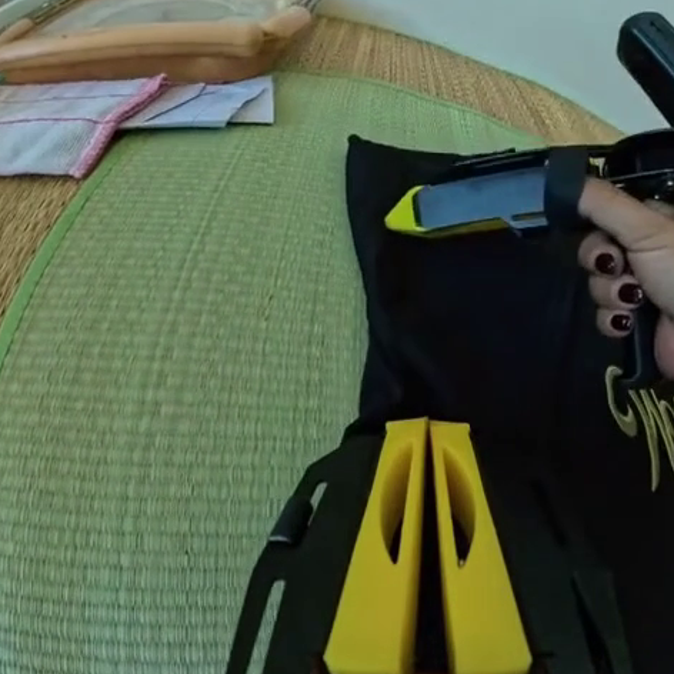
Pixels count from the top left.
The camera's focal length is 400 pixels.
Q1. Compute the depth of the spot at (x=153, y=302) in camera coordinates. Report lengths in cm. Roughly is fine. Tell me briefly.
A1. Approximately 24 centimetres.

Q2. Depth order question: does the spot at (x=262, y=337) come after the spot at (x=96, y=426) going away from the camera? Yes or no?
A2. Yes.

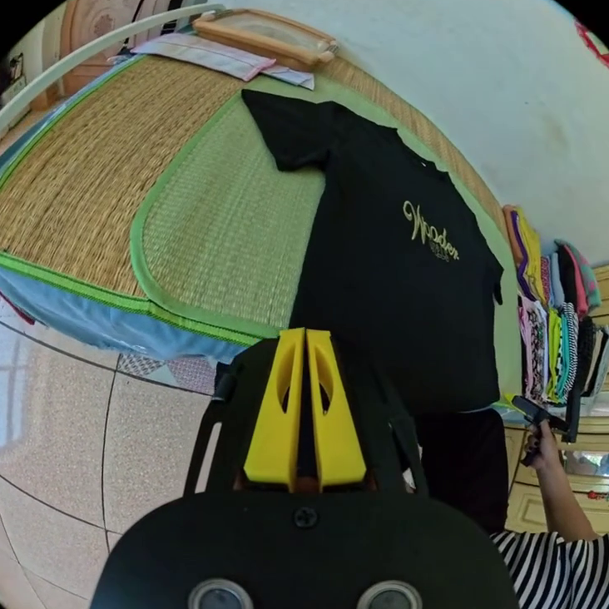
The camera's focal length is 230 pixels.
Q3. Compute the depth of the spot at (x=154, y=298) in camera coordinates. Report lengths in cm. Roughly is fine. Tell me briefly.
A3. Approximately 23 centimetres.

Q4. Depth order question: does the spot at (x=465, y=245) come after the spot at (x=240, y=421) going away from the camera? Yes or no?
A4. Yes.

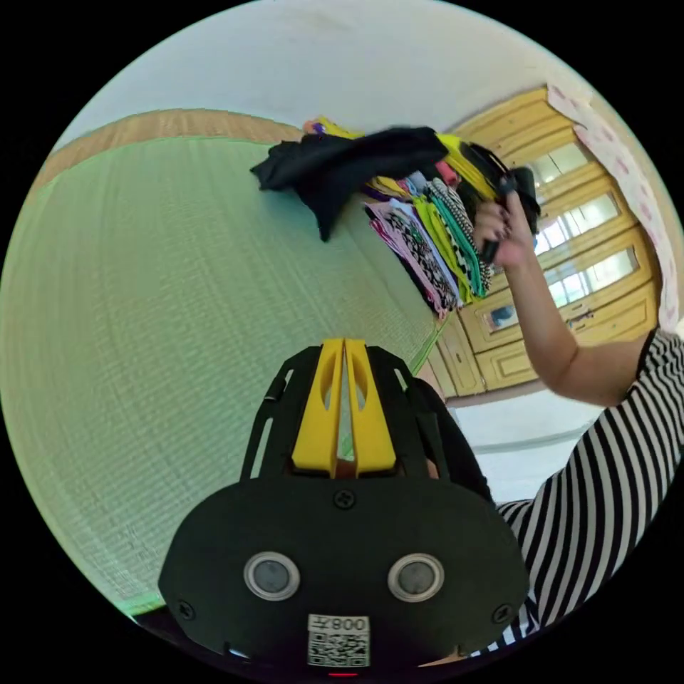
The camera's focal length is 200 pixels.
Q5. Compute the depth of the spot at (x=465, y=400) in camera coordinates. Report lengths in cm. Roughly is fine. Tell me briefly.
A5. Approximately 173 centimetres.

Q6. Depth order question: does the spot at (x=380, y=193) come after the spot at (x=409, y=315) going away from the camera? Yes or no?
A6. Yes.

